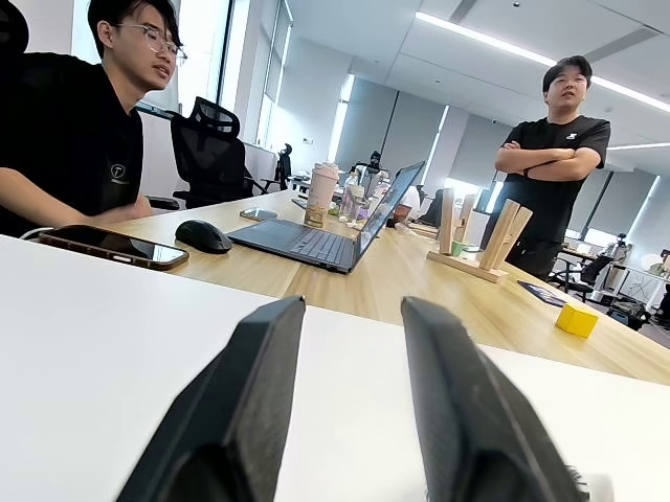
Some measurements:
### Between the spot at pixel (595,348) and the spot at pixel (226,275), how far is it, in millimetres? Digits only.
583

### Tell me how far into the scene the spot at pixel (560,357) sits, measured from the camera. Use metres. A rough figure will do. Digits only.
0.45

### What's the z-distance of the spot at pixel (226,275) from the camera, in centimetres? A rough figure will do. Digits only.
39

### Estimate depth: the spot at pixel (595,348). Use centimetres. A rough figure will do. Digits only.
52

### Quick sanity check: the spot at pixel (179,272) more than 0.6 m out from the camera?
Nope

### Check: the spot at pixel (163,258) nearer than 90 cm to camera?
Yep

